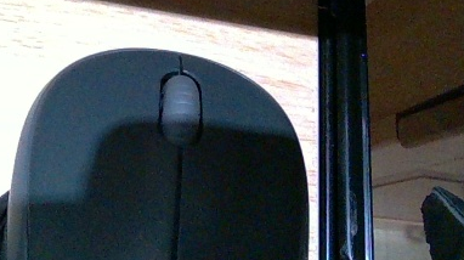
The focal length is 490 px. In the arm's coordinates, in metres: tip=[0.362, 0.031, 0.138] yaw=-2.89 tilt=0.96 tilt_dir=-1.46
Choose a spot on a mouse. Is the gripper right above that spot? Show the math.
Mouse: at (158, 252)
Spot straight below the gripper: (220, 207)
Offset right in the image ≈ -0.015 m
Offset up in the image ≈ -0.011 m
Image right, in the arm's axes = (cos(yaw), sin(yaw)) = (cos(-2.89), sin(-2.89)) = (-0.969, -0.249)
Image up, in the arm's axes = (-sin(yaw), cos(yaw)) = (0.249, -0.969)
Move = offset right * image right + offset up * image up = -0.015 * (-0.969, -0.249) + (-0.011) * (0.249, -0.969) = (0.012, 0.014) m
Goal = tip + move = (0.362, 0.031) + (0.012, 0.014) = (0.374, 0.045) m
Length of the move = sqrt(0.012^2 + 0.014^2) = 0.018 m
Lined up (within 0.02 m)? 0.018 < 0.02, so yes
